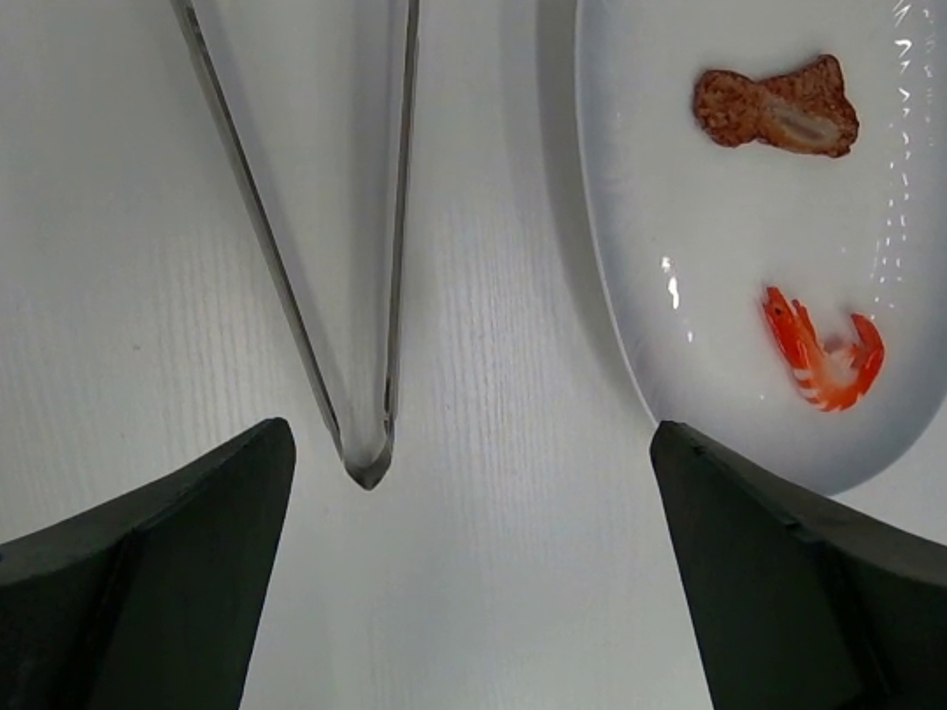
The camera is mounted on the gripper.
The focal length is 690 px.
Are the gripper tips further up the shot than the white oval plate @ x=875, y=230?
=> Nope.
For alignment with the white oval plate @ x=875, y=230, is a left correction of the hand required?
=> Nope.
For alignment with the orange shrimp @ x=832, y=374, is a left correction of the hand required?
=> Nope.
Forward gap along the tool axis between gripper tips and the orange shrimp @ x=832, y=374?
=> About 12.6cm along the axis.
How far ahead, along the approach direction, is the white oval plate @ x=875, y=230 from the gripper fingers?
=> 17.9cm forward.
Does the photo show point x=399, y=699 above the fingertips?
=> Nope.
